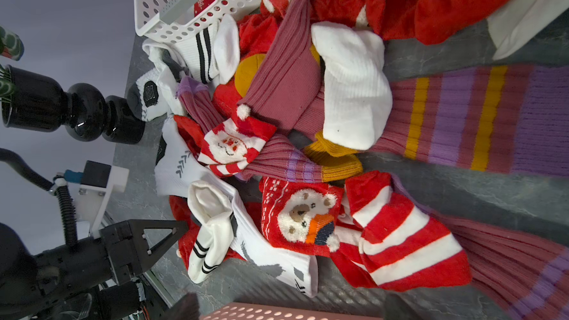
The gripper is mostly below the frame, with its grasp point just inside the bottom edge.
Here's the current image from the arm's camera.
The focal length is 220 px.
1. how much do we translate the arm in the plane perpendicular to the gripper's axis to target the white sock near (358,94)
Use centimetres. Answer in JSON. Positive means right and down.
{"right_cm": 6.4, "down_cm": -6.9}
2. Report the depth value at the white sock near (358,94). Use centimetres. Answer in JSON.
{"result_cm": 20.3}
